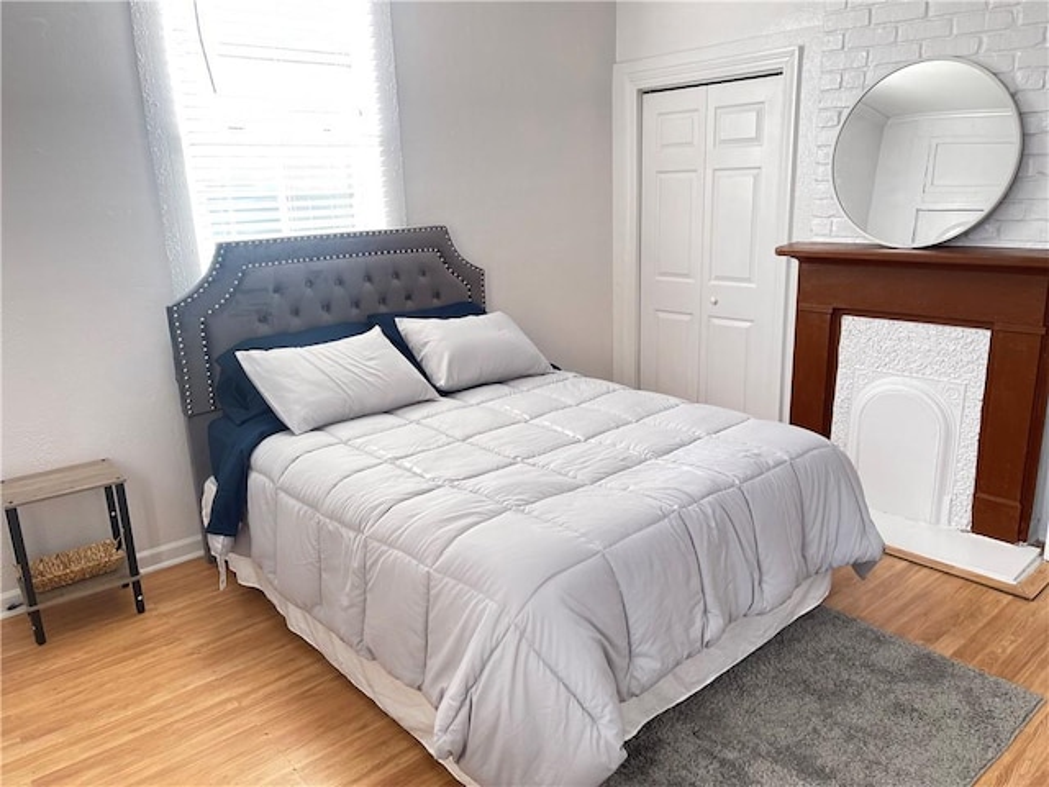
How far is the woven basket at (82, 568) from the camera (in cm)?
279.1
